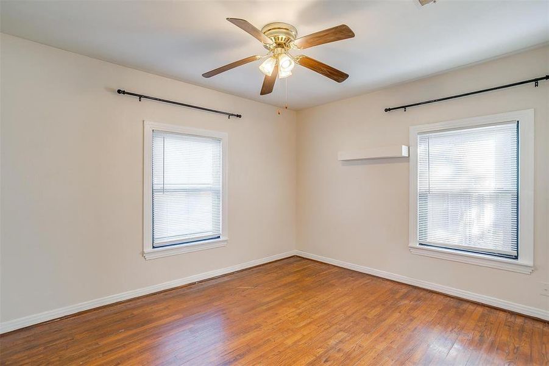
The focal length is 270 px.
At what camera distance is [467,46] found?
272cm

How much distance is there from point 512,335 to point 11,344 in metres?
4.41

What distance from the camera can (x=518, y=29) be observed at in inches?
95.3

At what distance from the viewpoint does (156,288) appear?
11.3 feet

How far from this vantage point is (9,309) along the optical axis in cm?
251

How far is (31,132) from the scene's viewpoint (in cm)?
263

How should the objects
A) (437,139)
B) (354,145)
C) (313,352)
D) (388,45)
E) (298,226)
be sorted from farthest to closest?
(298,226) > (354,145) > (437,139) > (388,45) > (313,352)

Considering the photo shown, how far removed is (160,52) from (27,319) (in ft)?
9.58

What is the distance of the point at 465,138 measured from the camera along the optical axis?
3242 millimetres

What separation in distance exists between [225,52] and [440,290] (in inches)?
149

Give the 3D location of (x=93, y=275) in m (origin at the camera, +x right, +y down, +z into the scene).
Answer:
(-1.98, 1.01, 2.97)

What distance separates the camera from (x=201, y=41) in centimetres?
261

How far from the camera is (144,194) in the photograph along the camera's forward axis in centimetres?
333

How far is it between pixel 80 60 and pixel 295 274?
3829 mm

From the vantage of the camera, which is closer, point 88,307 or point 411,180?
point 88,307

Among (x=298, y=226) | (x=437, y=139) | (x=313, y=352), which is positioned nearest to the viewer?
(x=313, y=352)

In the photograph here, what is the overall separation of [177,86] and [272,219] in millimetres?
2605

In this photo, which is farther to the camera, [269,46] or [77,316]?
[77,316]

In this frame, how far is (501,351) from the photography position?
2238 mm

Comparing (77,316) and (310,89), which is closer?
(77,316)

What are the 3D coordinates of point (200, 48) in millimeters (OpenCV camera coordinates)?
(-749, -1365, 2756)

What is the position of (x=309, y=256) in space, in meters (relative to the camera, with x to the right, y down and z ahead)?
(0.64, 1.36, 5.02)

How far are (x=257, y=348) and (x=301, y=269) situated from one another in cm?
221
